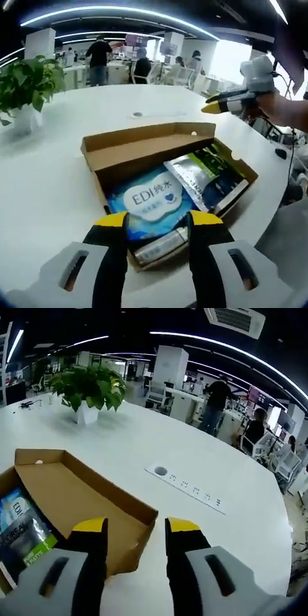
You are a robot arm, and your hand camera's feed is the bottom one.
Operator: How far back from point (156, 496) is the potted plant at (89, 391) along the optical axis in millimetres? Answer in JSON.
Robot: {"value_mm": 108}
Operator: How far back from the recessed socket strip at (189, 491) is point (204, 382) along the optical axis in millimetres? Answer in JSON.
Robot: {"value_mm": 4761}
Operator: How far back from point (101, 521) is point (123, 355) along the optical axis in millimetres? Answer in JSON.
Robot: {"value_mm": 4661}
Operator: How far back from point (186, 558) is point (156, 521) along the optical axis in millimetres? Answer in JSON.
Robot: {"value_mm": 232}
